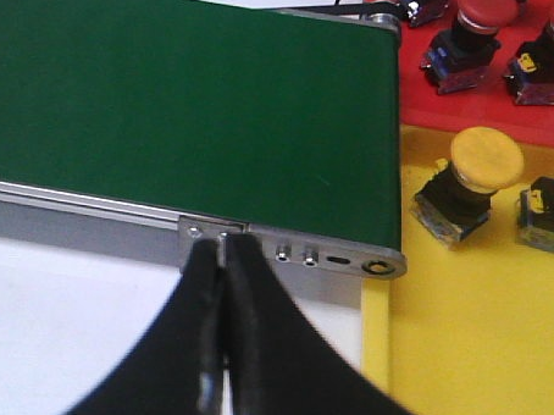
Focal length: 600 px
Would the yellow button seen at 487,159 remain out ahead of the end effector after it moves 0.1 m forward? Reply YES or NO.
YES.
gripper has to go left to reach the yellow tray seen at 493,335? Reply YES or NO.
NO.
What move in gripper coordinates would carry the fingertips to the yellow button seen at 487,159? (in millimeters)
Right 138 mm, down 58 mm, forward 186 mm.
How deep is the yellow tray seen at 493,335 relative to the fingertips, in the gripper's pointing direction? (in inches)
6.7 in.
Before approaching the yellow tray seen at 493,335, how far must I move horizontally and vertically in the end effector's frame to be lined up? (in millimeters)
Right 149 mm, down 157 mm.
